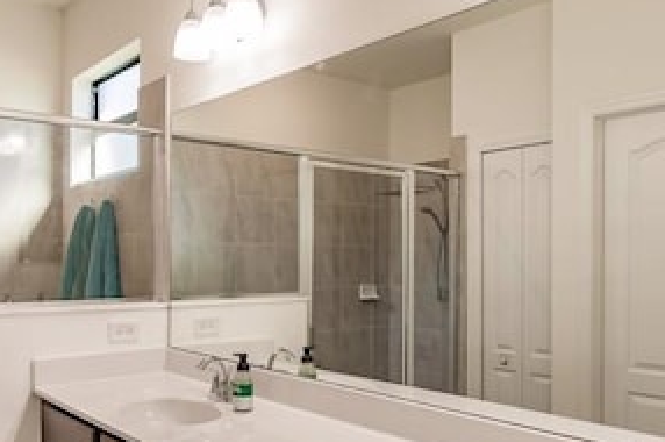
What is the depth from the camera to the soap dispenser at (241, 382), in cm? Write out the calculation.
Edge pixels: (241, 352), (242, 412)
Real size across the view ~ 17.8 cm
Size in the image = sqrt((242 - 241)**2 + (412 - 352)**2) = 60 px
Focal length ~ 670 px
Distance = focal length * real size / size in the image = 670 * 17.8 / 60 = 198.8 cm
